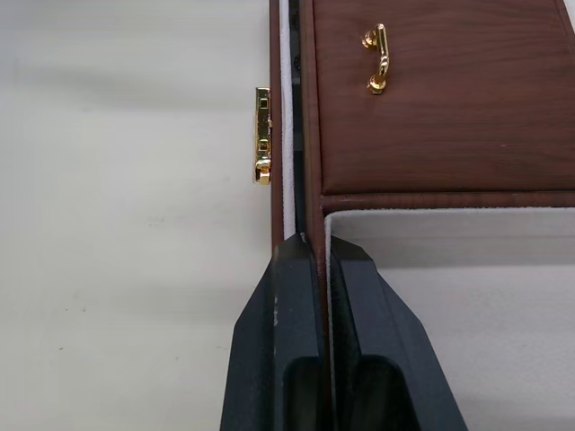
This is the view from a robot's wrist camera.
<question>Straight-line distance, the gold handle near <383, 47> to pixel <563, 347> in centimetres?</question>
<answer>10.1</answer>
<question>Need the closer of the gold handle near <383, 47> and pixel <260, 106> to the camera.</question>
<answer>gold handle near <383, 47></answer>
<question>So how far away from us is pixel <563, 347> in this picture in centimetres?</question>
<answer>10.1</answer>
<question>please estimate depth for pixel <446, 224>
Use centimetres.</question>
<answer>9.1</answer>
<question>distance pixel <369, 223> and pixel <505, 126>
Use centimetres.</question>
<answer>4.4</answer>
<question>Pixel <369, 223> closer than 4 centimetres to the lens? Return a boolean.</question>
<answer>False</answer>
